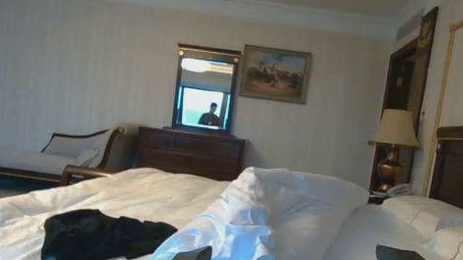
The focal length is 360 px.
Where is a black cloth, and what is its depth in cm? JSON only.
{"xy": [81, 236], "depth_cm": 89.5}
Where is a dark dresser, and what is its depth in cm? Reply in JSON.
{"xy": [177, 151], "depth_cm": 392.8}
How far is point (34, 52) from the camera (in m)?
4.287
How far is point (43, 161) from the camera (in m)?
3.707
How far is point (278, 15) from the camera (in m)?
4.257
